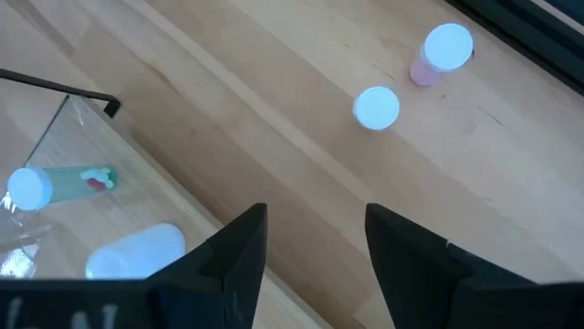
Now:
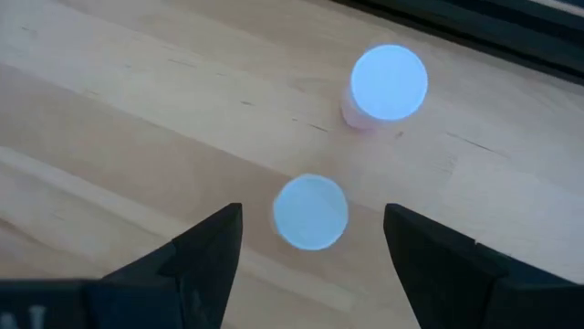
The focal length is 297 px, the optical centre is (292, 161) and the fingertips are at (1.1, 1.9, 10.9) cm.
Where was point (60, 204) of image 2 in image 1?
[201, 75]
